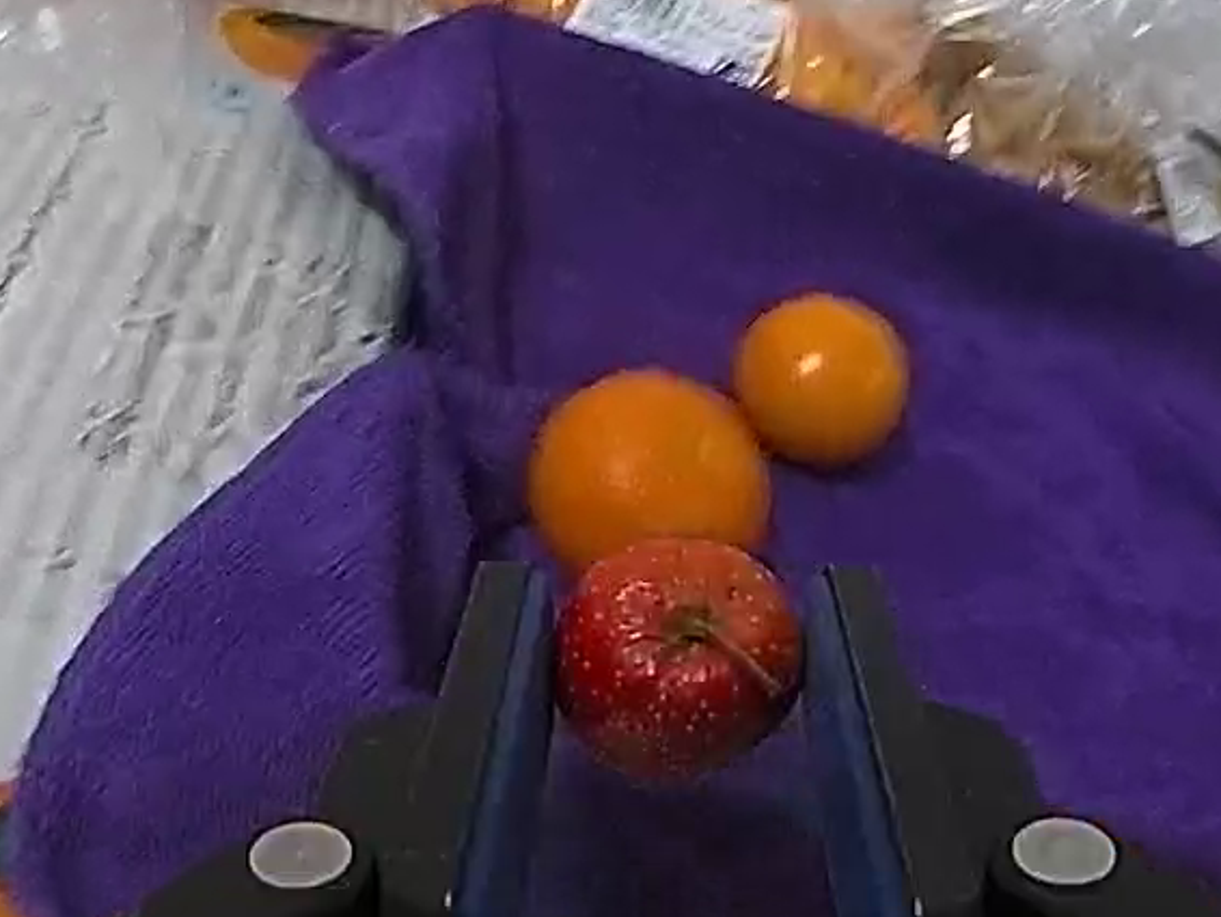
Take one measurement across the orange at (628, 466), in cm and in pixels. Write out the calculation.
Real size ≈ 3.9 cm
Edge pixels: (527, 479), (760, 451)
Size in pixels = √((760 - 527)² + (479 - 451)²) = 235 px
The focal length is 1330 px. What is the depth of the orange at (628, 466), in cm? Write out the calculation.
Distance from the camera = focal length × real size / size in pixels = 1330 × 3.9 / 235 = 22.1 cm
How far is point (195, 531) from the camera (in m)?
0.165
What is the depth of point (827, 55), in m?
0.385
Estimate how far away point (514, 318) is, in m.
0.271
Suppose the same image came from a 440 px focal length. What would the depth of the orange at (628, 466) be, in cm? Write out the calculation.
Distance from the camera = focal length × real size / size in pixels = 440 × 3.9 / 235 = 7.3 cm
